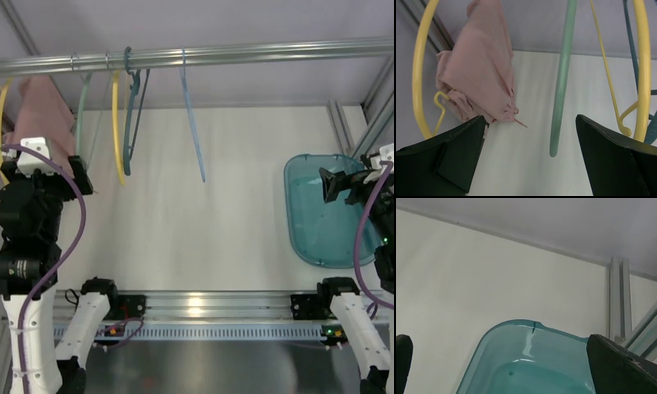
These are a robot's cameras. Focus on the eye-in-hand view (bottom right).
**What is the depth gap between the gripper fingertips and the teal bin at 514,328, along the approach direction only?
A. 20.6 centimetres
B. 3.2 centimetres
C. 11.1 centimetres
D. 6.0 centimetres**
A

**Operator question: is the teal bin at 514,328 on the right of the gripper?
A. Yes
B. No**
A

